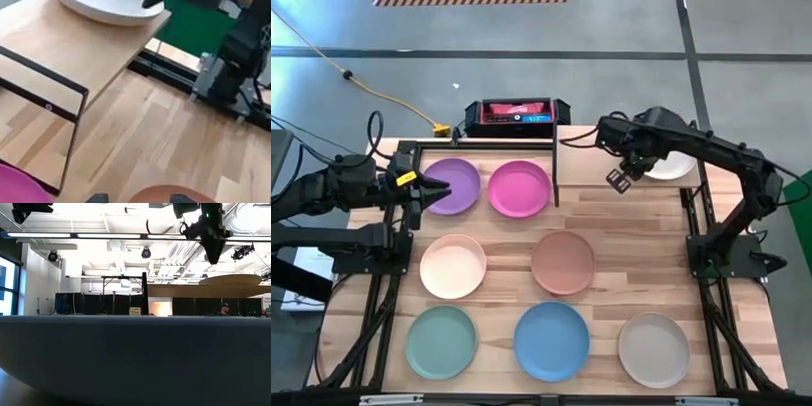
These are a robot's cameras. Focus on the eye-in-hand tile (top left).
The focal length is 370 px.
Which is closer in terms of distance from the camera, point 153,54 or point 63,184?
point 63,184

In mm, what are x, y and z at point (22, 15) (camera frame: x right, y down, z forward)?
(-162, -122, 541)

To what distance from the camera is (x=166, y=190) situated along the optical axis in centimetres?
54.6

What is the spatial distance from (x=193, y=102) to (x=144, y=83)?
0.350ft

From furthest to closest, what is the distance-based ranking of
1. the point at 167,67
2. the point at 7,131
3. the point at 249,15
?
the point at 167,67, the point at 249,15, the point at 7,131

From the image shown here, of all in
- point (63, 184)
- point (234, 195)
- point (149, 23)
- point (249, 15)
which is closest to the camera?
point (63, 184)

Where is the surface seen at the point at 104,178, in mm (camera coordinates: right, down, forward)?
(-46, 113, 539)

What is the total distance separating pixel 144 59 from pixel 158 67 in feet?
0.12

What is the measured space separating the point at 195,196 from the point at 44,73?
300 mm

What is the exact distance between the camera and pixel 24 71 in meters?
0.43

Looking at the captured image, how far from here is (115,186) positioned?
0.53m

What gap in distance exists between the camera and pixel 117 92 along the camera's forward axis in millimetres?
728

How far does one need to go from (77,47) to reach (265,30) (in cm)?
36.6

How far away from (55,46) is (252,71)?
0.41 metres

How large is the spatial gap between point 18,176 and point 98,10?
26.9cm

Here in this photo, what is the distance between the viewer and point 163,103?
2.463 feet

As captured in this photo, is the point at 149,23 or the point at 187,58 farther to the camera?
the point at 187,58

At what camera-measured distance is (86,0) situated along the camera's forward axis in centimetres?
64.3

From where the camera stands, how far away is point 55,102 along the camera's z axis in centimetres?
40.6

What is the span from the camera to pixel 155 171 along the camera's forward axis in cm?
58.5

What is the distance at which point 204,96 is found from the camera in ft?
2.56

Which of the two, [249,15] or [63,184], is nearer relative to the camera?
[63,184]

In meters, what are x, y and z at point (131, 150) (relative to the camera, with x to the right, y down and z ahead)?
(-0.006, 0.081, 0.607)
